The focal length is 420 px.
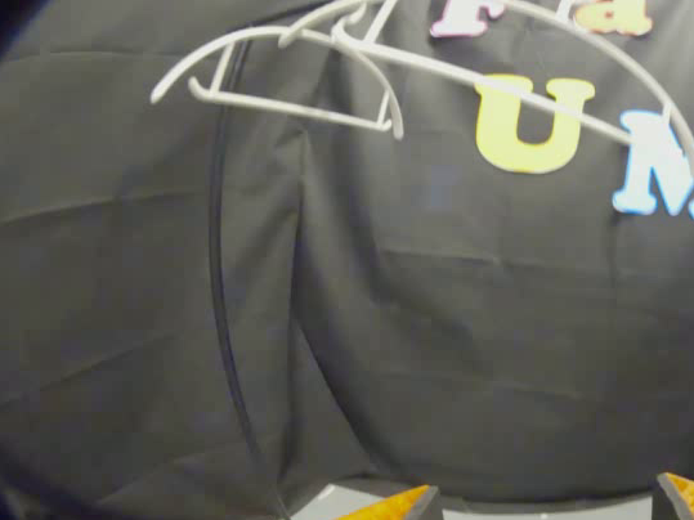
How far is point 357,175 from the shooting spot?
3.795 ft

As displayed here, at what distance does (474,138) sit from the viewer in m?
1.021

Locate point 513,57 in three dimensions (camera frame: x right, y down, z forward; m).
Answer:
(0.408, -0.682, 0.997)

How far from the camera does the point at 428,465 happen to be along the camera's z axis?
1.151 m

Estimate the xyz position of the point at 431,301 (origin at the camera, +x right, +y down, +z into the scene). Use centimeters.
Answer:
(22.6, 12.7, 107.9)

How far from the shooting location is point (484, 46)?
40.84 inches

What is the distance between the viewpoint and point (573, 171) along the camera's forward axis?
34.89 inches

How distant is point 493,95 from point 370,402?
108.4cm

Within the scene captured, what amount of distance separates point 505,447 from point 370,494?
588 mm

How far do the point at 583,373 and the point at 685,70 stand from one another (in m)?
0.984

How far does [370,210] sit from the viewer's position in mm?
1149

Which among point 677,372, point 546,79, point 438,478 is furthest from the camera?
point 438,478

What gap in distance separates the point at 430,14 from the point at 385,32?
0.158 metres

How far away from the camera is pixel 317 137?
47.45 inches

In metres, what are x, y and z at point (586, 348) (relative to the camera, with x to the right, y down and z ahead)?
(0.585, 0.256, 0.874)

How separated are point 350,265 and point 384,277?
115 millimetres

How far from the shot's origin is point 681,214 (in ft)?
2.408

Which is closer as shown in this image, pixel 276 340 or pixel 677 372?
pixel 677 372

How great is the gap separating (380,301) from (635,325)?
0.697m

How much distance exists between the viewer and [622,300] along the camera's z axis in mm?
825

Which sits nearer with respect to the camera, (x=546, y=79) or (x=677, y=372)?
(x=677, y=372)

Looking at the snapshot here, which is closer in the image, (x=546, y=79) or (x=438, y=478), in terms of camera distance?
(x=546, y=79)

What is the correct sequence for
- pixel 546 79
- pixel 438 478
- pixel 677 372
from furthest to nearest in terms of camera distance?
pixel 438 478 → pixel 546 79 → pixel 677 372
